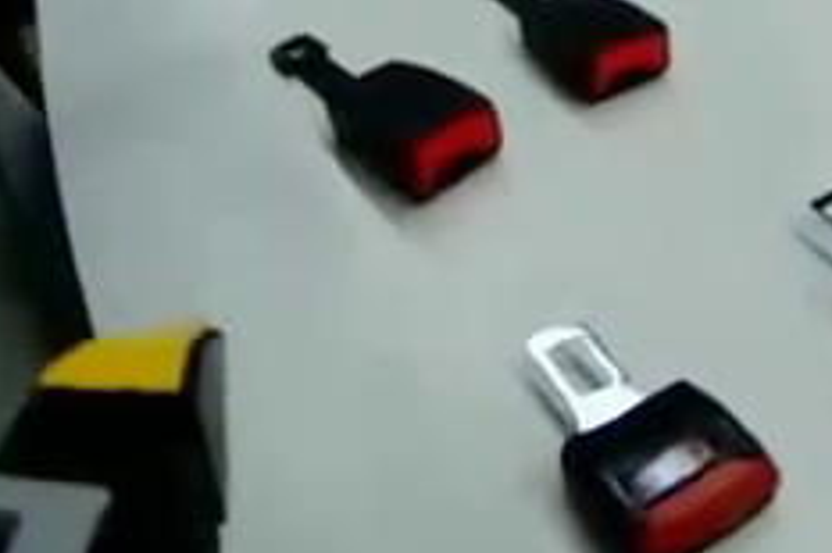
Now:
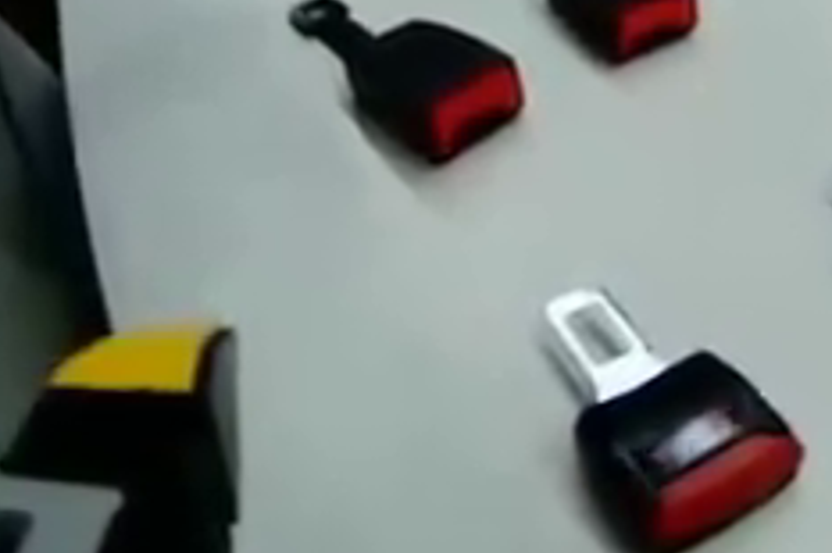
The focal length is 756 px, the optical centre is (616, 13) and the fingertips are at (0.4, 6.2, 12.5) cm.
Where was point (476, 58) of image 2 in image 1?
[455, 99]
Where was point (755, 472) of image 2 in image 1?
[734, 496]
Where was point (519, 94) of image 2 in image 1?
[497, 134]
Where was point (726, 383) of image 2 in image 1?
[705, 411]
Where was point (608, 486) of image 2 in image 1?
[594, 510]
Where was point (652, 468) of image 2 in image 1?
[636, 492]
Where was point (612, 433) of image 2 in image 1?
[596, 460]
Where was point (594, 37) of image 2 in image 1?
[569, 78]
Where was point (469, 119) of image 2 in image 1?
[449, 159]
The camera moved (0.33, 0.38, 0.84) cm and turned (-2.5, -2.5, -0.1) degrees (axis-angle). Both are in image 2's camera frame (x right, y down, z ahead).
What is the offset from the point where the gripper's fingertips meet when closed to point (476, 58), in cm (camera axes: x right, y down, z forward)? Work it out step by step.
Match in image 1: (455, 99)
Lens distortion: too large to triangulate
Depth ≈ 30.1 cm
Right of the camera = (x - centre x) · depth / focal length = (476 - 616) · 30.1 / 756 = -5.6 cm
Down from the camera = (y - centre y) · depth / focal length = (58 - 13) · 30.1 / 756 = 1.8 cm
From the fingertips = (right, down, depth) - fingertips = (-5.6, 1.8, 30.1) - (0.4, 6.2, 12.5) = (-6.0, -4.4, 17.6) cm
Would closing now pinch that exact spot? no
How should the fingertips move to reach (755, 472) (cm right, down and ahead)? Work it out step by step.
Match in image 1: (734, 496)
Lens distortion: too large to triangulate
Depth ≈ 16.4 cm
Right of the camera ≈ 3.5 cm
Down from the camera ≈ 11.7 cm
From the fingertips = (right, down, depth) - fingertips = (3.5, 11.7, 16.4) - (0.4, 6.2, 12.5) = (3.1, 5.5, 3.9) cm
Would closing now pinch that exact spot? no
